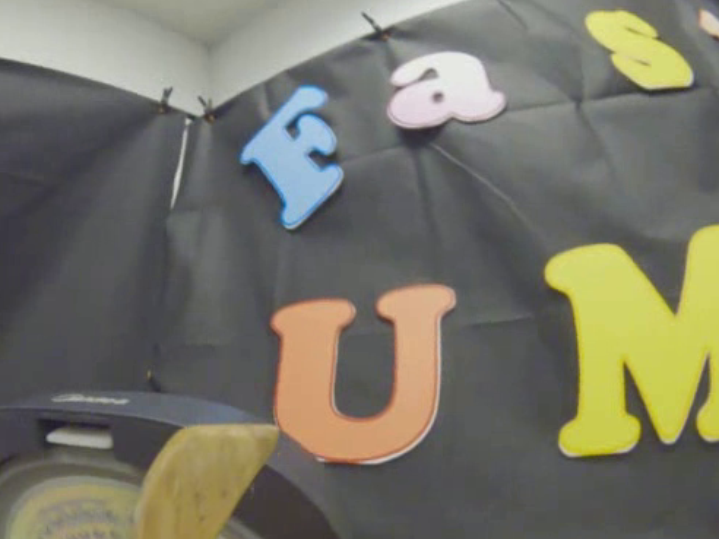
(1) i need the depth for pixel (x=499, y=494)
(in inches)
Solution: Approx. 23.4 inches.
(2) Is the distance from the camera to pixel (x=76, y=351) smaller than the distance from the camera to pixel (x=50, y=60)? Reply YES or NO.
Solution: YES.
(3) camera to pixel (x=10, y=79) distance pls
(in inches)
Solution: Approx. 42.2 inches.
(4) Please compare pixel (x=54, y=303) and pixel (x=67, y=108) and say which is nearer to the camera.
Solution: Pixel (x=54, y=303).
